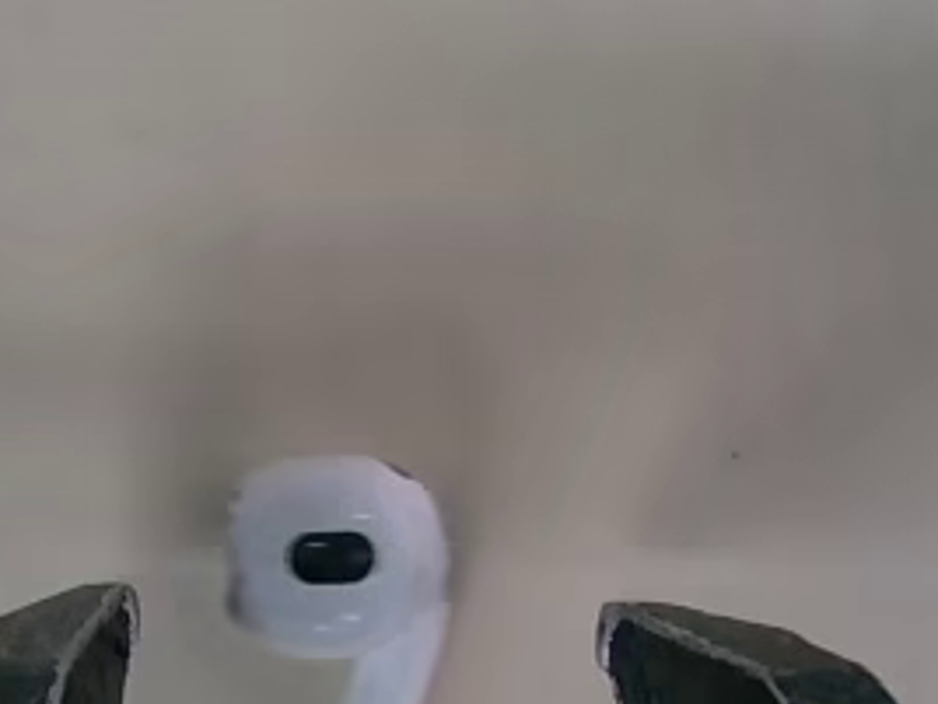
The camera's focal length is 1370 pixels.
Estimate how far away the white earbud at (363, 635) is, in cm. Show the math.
True size ≈ 1.4 cm
Edge pixels: (257, 635), (442, 635)
Size in pixels = 442 − 257 = 185 px
Depth = focal length × true size ÷ size in pixels = 1370 × 1.4 ÷ 185 = 10.4 cm
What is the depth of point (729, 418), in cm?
10.1
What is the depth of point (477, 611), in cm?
10.6
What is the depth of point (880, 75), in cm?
9.2
